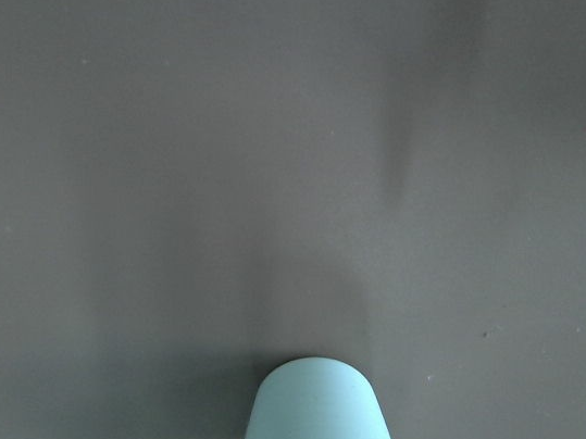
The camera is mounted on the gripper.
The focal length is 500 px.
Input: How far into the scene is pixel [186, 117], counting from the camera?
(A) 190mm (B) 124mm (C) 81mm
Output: (A)
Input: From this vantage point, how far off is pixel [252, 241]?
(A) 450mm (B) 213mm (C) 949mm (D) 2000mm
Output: (B)
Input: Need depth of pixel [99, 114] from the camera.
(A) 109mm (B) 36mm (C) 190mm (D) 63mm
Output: (C)
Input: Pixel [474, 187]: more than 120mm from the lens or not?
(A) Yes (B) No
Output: (A)
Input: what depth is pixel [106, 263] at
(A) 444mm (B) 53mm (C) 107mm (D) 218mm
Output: (D)
